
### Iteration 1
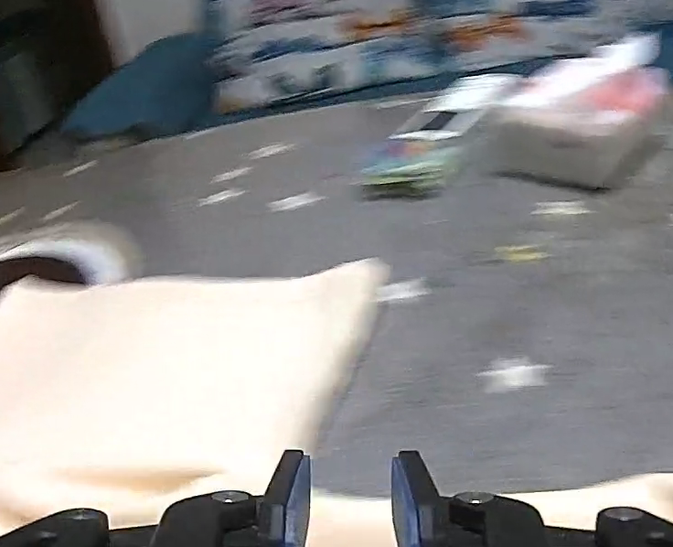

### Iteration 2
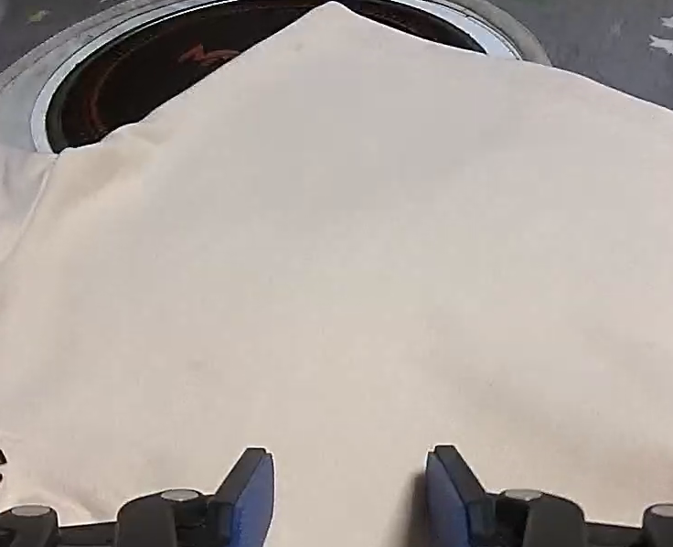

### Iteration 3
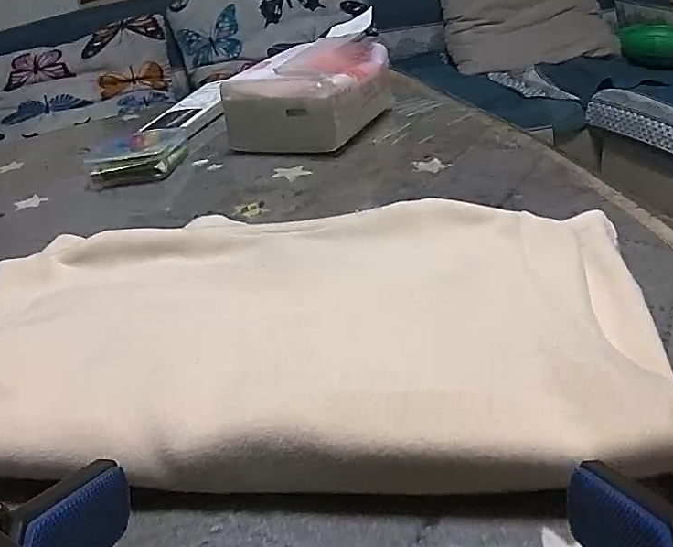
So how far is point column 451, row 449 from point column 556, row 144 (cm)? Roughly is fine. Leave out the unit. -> 168
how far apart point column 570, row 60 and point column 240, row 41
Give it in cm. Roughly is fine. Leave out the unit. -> 103
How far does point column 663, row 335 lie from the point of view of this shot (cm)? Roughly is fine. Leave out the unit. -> 24
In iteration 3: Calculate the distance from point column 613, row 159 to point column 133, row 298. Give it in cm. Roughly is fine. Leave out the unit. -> 164
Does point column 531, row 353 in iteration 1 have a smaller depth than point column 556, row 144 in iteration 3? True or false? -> True.
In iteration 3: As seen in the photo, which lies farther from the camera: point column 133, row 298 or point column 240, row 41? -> point column 240, row 41
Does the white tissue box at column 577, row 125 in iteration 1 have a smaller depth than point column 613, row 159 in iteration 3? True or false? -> True.
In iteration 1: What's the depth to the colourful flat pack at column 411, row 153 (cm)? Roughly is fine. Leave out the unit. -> 51
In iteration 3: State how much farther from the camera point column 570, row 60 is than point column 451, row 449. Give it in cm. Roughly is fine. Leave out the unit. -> 183
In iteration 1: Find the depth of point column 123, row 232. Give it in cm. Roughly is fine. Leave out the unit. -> 53
